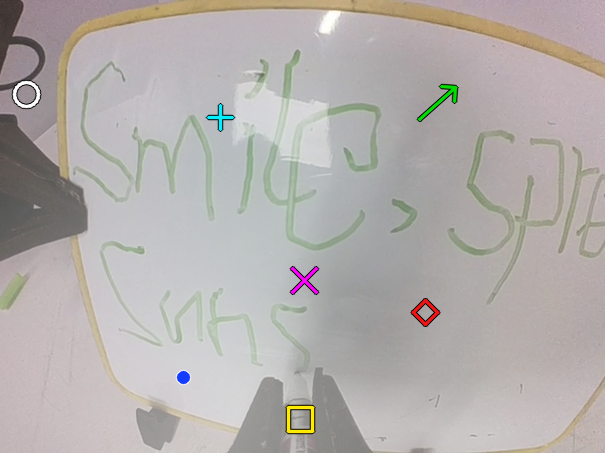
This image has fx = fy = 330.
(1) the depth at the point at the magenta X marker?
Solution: 120 millimeters
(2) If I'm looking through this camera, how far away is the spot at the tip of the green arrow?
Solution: 89 millimeters
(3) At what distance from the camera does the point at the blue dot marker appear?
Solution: 153 millimeters
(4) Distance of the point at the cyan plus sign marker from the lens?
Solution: 105 millimeters
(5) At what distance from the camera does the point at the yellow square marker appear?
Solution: 73 millimeters
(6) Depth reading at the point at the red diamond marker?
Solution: 116 millimeters
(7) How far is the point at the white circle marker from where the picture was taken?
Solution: 372 millimeters
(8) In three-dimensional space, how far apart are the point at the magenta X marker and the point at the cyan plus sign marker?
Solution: 66 millimeters
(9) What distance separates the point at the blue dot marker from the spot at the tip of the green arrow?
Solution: 178 millimeters
